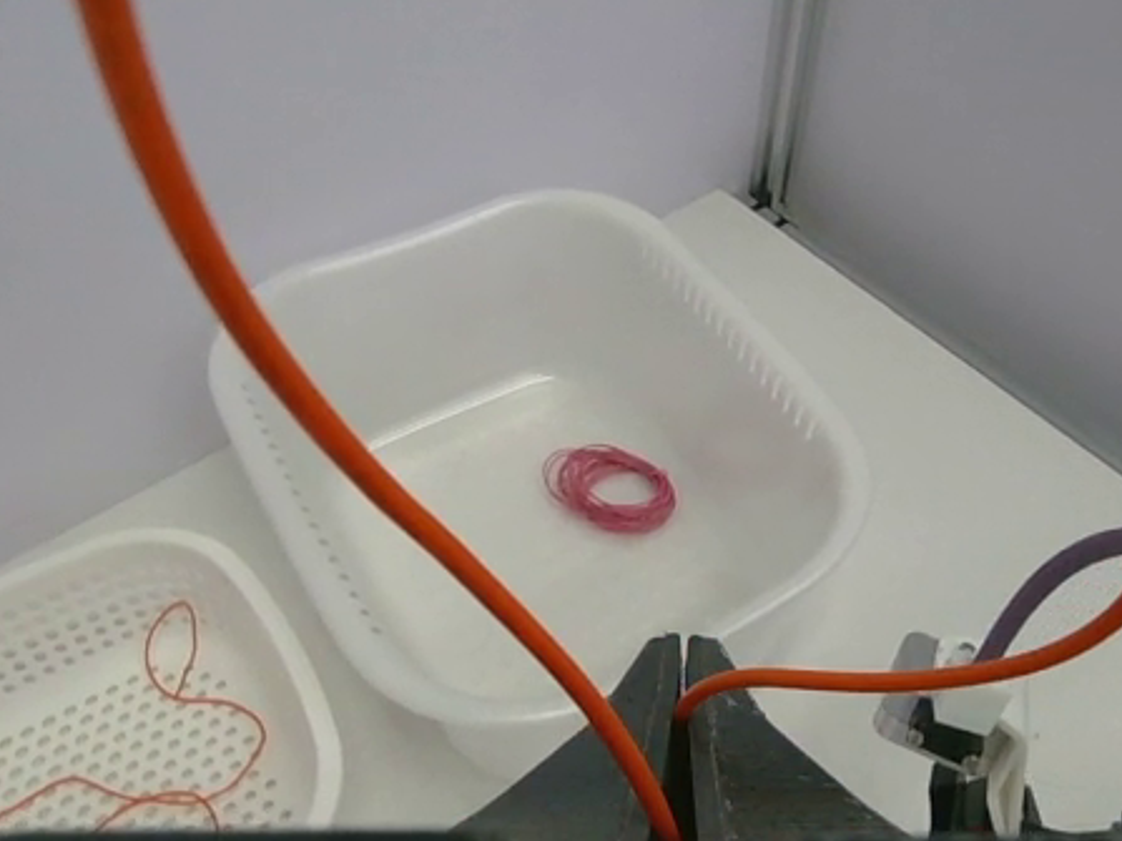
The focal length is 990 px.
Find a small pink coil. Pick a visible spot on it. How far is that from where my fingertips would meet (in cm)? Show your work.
Where the fingertips would meet: at (682, 658), depth ≈ 14.9 cm
Small pink coil: at (573, 473), depth ≈ 68.3 cm
Forward = object depth − fingertip depth = 68.3 − 14.9 = 53.4 cm
Right of the fingertips ≈ -8.2 cm
Down from the fingertips ≈ -6.7 cm
Total distance = √(forward² + right² + down²) = √(53.4² + (-8.2)² + (-6.7)²) = 54.4 cm
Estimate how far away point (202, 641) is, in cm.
58.8
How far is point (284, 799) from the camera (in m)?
0.55
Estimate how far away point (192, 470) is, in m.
0.67
